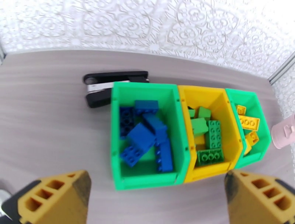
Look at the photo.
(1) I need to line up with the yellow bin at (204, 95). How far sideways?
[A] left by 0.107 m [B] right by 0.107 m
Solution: [B]
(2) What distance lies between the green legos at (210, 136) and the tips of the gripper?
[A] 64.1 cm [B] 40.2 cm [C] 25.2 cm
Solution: [C]
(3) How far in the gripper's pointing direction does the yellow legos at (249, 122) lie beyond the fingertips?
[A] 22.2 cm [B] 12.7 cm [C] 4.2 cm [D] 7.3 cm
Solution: [A]
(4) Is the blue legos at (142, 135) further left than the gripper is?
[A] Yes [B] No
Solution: [A]
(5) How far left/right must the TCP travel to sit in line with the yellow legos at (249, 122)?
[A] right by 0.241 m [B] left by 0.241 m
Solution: [A]
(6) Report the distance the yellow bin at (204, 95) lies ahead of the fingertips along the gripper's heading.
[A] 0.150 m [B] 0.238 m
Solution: [B]
